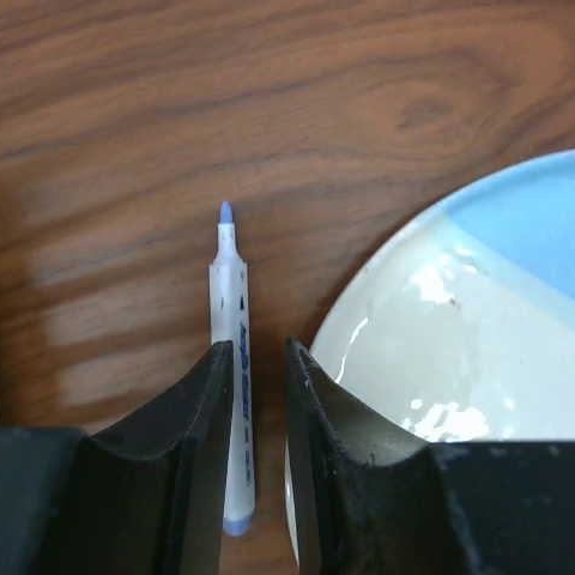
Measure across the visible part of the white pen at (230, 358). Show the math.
Actual size ≈ 11.3 cm
Edge pixels: (225, 202), (237, 535)
Size in the image = √((237 - 225)² + (535 - 202)²) = 333 px
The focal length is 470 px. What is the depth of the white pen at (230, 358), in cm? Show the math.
Depth = focal length × actual size / size in the image = 470 × 11.3 / 333 = 15.9 cm
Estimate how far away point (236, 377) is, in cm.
15.6
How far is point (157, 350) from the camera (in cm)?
16.4
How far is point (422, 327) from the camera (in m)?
0.155
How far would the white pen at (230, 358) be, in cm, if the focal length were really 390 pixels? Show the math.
Depth = focal length × actual size / size in the image = 390 × 11.3 / 333 = 13.2 cm
